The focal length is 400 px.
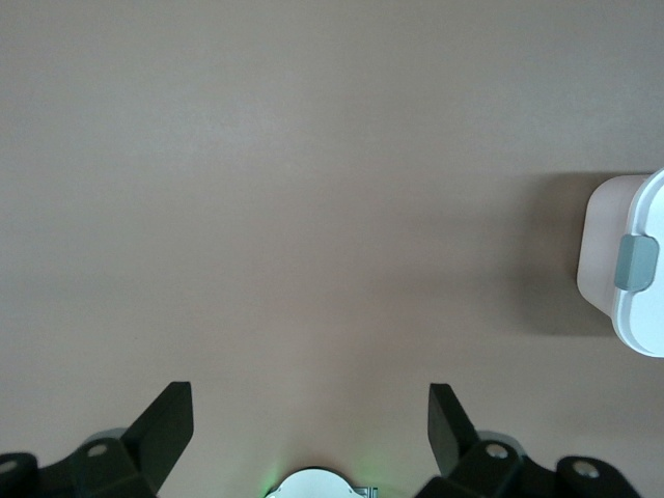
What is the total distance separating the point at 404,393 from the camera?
0.676 metres

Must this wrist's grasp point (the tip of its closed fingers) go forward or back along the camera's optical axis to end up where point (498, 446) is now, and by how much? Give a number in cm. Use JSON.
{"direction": "back", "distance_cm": 5.9}

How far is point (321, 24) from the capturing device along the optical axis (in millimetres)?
561

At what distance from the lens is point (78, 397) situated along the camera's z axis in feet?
2.275

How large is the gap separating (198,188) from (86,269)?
0.762 feet

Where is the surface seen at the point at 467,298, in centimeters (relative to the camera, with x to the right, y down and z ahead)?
(21.0, 7.1, 63.9)

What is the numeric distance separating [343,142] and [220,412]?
19.55 inches

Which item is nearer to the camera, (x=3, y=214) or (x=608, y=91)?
(x=608, y=91)

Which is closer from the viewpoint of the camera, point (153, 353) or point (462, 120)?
point (462, 120)

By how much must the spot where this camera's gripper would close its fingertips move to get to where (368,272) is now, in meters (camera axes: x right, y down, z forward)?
(0.063, -0.033, 0.470)

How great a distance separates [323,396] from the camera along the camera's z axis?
2.234ft

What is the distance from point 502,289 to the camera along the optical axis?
0.634 meters

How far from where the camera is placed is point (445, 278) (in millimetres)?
633

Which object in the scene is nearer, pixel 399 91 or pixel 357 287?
pixel 399 91

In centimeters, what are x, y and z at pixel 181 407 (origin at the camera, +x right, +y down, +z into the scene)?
(-5.5, 5.5, 14.2)

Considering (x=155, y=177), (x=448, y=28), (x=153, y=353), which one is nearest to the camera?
(x=448, y=28)

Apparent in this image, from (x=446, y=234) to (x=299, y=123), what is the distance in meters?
0.278

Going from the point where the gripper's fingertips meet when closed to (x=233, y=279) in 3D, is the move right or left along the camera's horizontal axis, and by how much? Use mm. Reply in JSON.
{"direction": "left", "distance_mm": 151}

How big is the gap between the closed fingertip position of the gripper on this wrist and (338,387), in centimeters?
53.8

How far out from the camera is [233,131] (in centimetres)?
59.5

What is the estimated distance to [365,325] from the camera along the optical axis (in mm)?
652

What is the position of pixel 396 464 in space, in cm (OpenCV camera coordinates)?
(10.8, 37.1, 70.4)

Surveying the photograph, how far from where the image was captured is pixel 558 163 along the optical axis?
59.2cm

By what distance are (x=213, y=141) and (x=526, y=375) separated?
624mm

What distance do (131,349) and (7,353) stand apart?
0.705ft

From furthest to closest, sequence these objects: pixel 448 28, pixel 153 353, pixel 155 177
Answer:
pixel 153 353 > pixel 155 177 > pixel 448 28

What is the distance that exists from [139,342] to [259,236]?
278 millimetres
